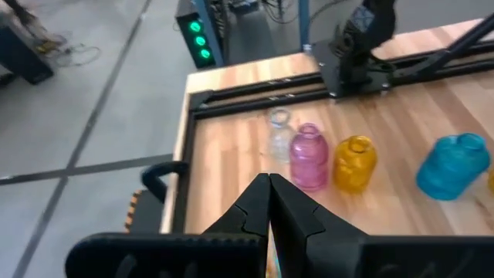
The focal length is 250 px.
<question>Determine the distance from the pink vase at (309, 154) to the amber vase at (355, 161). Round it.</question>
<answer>~0.07 meters</answer>
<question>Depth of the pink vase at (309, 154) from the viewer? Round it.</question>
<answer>~0.37 meters</answer>
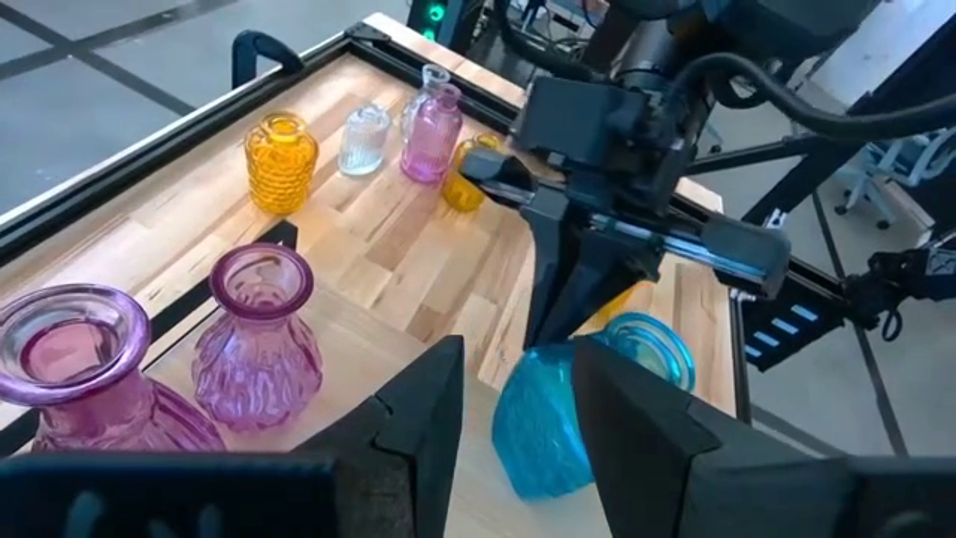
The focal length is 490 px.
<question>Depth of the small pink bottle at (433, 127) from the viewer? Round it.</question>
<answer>~0.61 meters</answer>
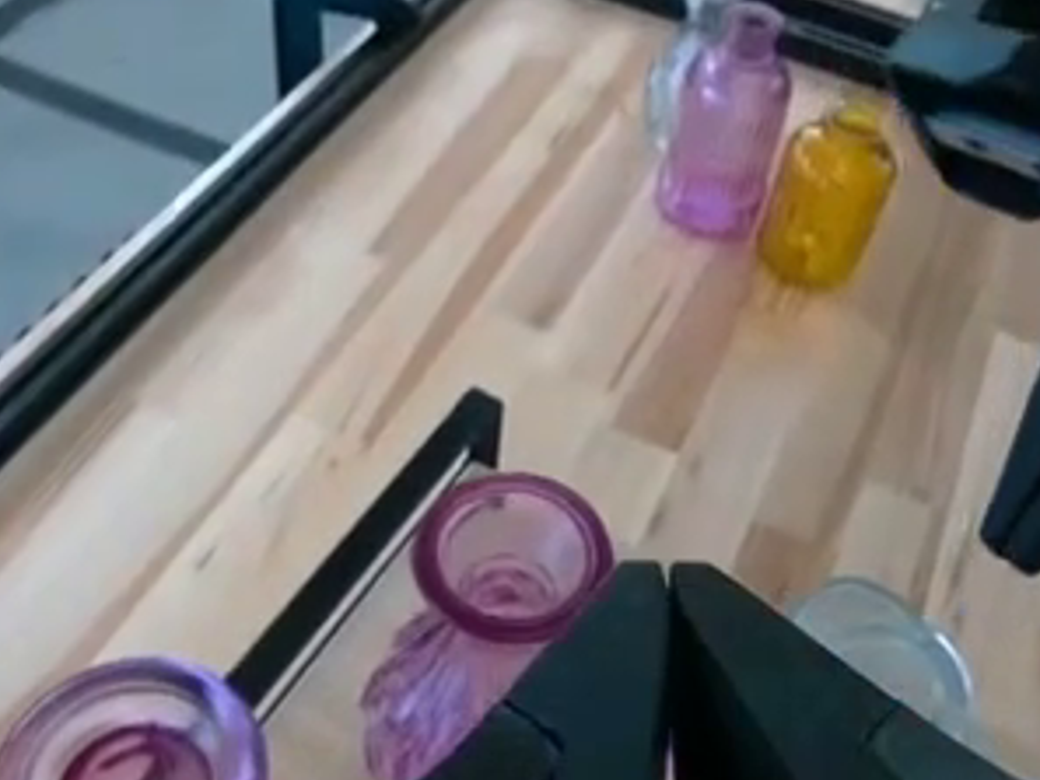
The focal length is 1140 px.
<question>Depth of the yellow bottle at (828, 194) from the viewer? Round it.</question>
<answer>~0.61 meters</answer>
